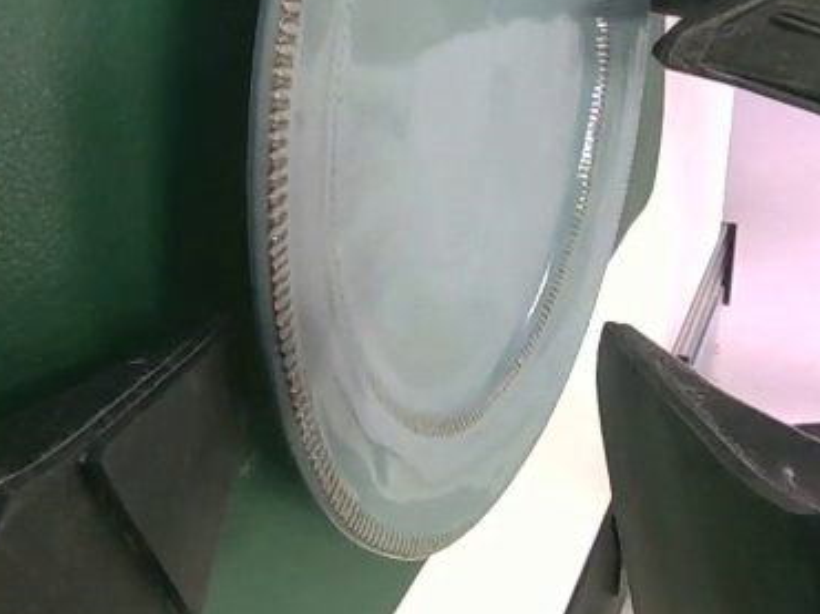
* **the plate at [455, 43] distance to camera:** 20.4 cm.
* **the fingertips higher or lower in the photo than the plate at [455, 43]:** Lower.
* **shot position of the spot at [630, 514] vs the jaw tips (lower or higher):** Lower.
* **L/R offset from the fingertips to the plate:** Right 0.7 cm.
